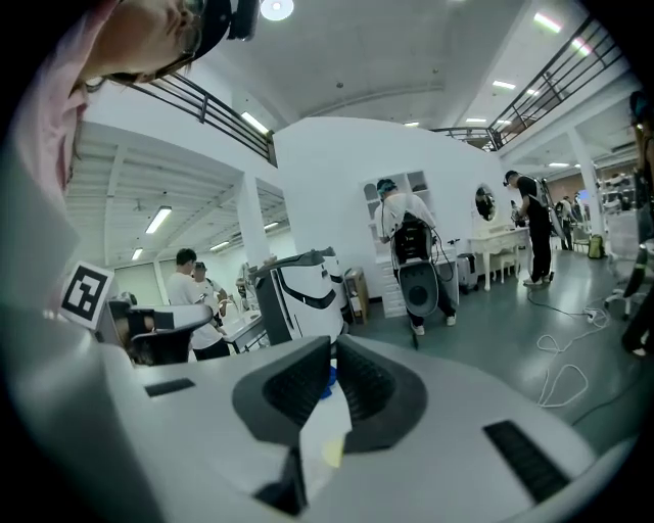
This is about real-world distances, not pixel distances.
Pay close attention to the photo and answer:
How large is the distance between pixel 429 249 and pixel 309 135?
2718mm

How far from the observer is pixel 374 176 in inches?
82.26

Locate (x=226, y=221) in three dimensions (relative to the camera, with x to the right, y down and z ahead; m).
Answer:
(-2.876, -1.022, 3.552)

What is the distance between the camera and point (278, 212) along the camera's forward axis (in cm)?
395.0

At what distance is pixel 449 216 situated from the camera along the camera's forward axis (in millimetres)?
1919

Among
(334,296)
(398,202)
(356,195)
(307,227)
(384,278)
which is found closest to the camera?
(398,202)

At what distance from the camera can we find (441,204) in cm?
191.5

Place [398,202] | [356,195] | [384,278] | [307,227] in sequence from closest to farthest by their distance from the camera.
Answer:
[398,202]
[384,278]
[356,195]
[307,227]

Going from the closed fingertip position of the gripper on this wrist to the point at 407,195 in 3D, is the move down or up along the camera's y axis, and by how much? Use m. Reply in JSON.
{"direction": "up", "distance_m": 0.613}

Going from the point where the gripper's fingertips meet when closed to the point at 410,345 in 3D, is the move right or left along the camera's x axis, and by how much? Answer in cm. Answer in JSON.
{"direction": "right", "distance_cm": 71.0}

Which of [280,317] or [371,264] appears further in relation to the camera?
[371,264]

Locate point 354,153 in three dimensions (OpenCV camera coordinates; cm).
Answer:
(31.3, -166.3, 212.9)

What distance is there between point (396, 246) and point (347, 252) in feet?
3.880

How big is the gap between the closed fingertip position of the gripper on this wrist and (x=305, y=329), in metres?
1.235

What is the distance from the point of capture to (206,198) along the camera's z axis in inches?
88.27

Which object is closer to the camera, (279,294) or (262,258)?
(279,294)

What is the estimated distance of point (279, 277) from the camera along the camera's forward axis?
3.977 ft

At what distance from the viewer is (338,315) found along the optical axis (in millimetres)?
1470

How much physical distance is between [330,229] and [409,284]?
1.532 meters

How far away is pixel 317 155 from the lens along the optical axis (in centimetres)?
229.3

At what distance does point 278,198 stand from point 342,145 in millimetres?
2025

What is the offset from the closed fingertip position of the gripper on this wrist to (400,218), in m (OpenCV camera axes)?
(0.532, -0.382, 1.042)

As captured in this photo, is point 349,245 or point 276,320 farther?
point 349,245

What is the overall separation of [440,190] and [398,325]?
78.01 inches

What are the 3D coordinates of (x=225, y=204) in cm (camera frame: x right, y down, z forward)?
(-205.1, -103.1, 245.6)

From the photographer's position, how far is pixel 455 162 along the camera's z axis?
1.777 m

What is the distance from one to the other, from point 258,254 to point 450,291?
2.430 meters
